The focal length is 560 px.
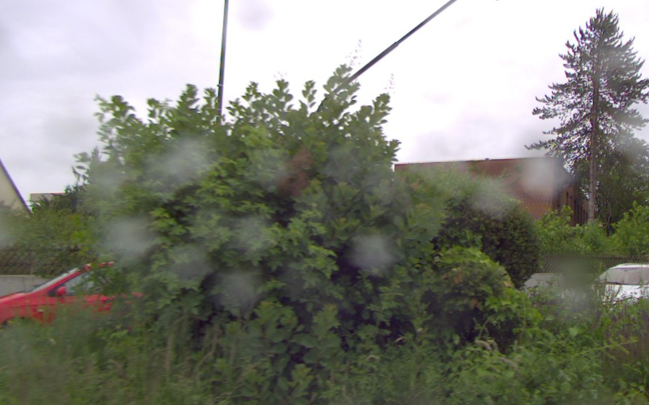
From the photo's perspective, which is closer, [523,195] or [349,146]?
[349,146]

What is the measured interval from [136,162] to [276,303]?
1163 millimetres

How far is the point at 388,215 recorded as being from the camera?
3.87 metres

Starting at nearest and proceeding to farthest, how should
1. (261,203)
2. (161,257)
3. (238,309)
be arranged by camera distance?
1. (161,257)
2. (238,309)
3. (261,203)

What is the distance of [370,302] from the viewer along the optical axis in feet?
11.4

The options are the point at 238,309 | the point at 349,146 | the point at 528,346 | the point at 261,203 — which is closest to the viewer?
the point at 238,309

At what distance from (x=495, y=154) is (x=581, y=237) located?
1875 centimetres

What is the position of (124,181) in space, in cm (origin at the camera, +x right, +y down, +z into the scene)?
(-137, -13, 397)

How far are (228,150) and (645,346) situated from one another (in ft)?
9.61

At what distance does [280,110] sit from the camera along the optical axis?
3.83 m

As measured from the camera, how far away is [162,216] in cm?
332

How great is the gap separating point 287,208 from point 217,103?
0.77m

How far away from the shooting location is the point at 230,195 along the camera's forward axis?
3.47 metres

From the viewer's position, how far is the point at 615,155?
3822cm

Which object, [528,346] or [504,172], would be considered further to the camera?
[504,172]

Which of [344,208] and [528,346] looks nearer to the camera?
[344,208]

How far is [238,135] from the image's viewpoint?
11.0 ft

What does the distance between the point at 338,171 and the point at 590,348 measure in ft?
7.54

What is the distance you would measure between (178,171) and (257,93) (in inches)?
33.6

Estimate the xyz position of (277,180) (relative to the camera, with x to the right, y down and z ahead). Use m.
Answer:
(-0.29, -0.13, 3.55)

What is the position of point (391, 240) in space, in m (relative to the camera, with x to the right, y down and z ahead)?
(0.41, 0.22, 3.36)

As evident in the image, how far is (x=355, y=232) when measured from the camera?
3.34 metres

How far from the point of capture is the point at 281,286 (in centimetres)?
325
